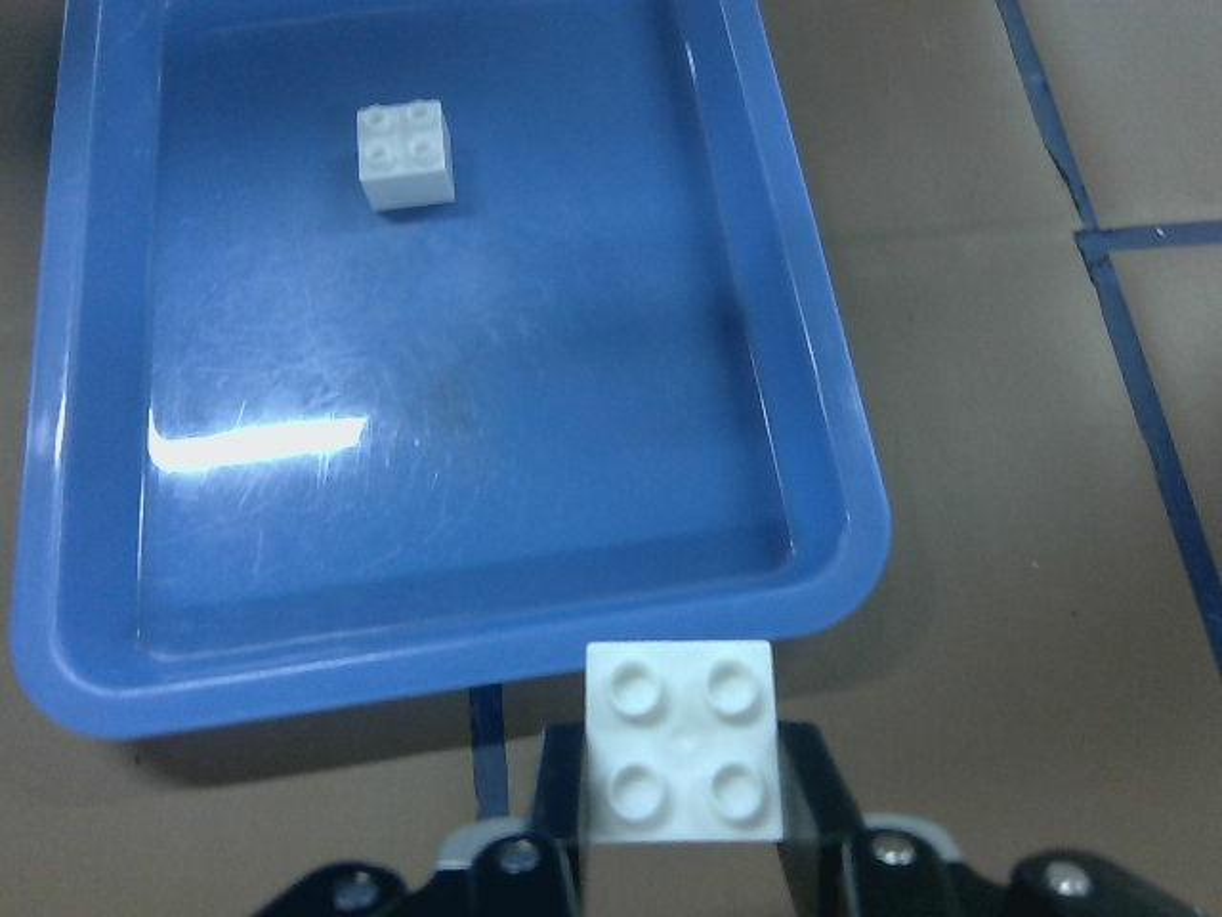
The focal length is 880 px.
I need the width of the white block located at (680,715).
Answer: 3.1 cm
What distance is the white block located at (680,715) from the camera at?
Answer: 14.5 cm
